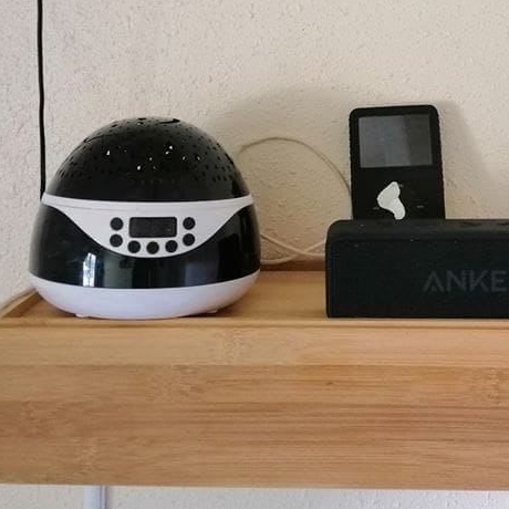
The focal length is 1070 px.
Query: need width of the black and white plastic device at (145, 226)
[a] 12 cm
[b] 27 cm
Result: [a] 12 cm
